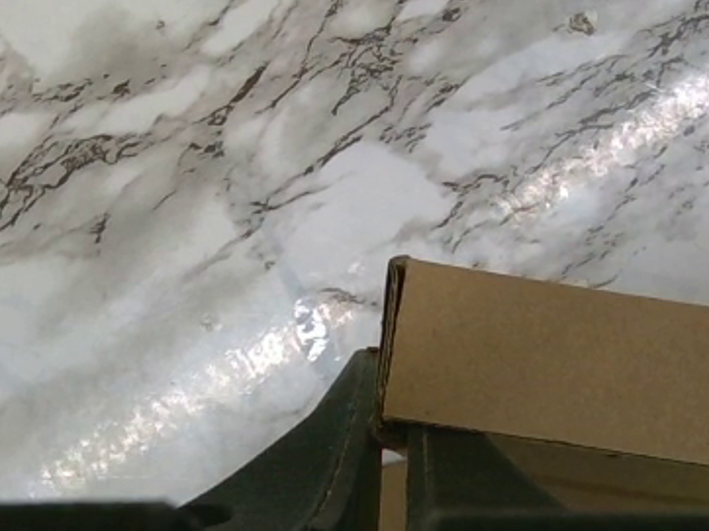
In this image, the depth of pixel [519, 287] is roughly 107 mm.
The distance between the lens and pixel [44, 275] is 201 mm.
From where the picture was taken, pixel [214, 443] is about 192 mm away.
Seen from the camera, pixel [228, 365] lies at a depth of 193 mm.
